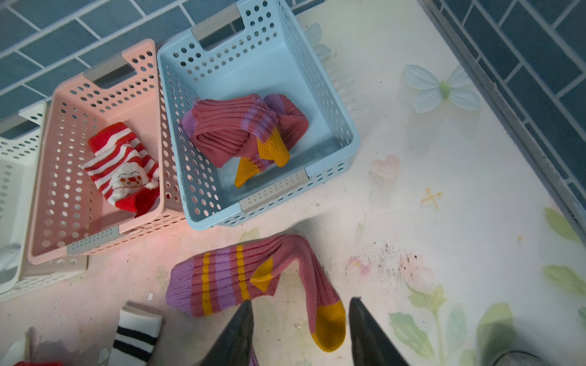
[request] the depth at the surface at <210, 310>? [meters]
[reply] 0.274 meters.
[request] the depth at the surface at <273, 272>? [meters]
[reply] 0.234 meters.
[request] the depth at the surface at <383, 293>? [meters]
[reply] 0.250 meters.
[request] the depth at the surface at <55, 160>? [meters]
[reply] 0.336 meters.
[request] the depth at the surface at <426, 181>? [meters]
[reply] 0.274 meters.
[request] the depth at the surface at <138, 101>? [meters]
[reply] 0.422 meters.
